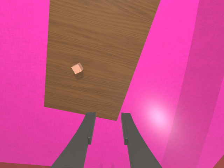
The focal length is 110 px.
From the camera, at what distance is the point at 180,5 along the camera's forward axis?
11.21 inches

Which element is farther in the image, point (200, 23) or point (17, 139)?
point (17, 139)

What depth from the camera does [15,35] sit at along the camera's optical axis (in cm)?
29.8

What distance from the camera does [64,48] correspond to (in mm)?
314

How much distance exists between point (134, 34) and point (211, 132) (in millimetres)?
502

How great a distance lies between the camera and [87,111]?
0.399m

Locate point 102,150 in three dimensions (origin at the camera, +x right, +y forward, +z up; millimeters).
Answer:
(-38, 478, -279)

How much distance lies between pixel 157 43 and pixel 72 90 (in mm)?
293

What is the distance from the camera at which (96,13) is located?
0.284 metres

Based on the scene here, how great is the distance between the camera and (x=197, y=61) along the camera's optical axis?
1.121 ft

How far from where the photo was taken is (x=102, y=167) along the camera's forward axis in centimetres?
52.5

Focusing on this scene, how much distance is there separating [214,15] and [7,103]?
26.32 inches

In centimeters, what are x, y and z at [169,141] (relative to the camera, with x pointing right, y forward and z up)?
(24.1, 47.3, -24.3)

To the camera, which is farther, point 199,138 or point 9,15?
point 199,138

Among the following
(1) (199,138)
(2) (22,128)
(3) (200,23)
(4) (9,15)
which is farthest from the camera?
(1) (199,138)

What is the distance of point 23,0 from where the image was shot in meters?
0.269

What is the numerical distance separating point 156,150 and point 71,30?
56.1cm
